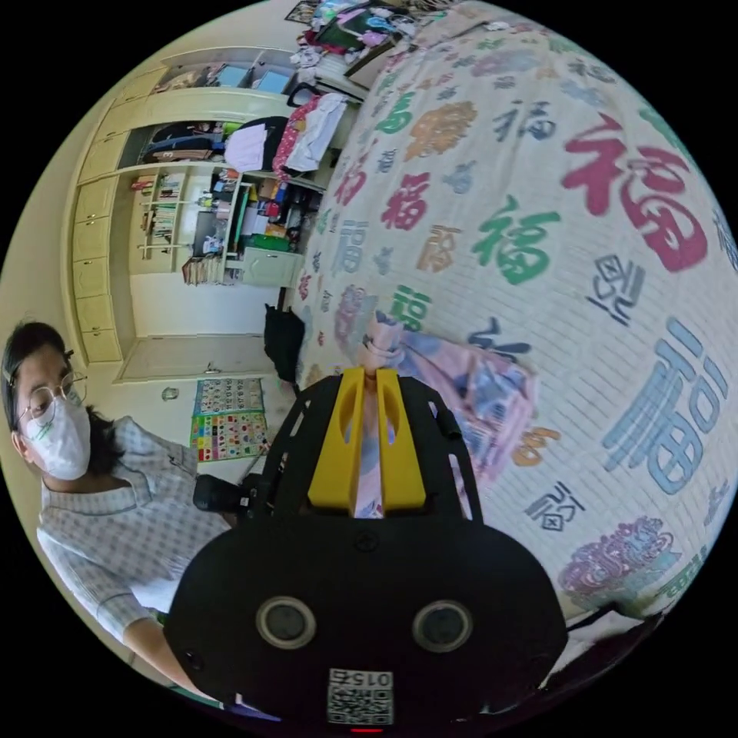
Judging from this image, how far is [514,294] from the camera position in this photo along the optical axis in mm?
191

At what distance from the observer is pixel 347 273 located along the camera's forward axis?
0.47m

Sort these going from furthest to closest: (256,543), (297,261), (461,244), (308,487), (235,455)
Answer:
(297,261)
(235,455)
(461,244)
(308,487)
(256,543)

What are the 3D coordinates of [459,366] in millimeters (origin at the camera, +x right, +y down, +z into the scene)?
(105, -10, 249)

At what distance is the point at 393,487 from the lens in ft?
0.21

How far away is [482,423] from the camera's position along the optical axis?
8.98 inches

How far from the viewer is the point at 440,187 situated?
0.804ft

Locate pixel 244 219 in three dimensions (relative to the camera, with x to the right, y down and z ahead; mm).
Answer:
(-1251, -1518, 1575)

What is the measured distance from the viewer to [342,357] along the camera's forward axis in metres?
0.50

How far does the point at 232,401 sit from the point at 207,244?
1.59 metres

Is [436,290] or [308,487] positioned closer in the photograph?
[308,487]

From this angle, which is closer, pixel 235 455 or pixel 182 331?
pixel 235 455

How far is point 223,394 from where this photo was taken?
1.75 m

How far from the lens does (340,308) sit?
496 millimetres

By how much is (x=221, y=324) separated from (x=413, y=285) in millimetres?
2793

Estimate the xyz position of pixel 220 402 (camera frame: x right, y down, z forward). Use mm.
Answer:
(-1378, 248, 1669)

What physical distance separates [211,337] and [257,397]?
1201mm

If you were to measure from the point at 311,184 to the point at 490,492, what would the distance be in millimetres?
2303

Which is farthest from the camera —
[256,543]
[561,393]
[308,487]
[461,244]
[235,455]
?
[235,455]

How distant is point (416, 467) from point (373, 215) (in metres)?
0.48

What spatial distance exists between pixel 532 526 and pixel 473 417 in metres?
0.15

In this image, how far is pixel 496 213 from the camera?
0.19 meters

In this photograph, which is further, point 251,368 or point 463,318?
point 251,368
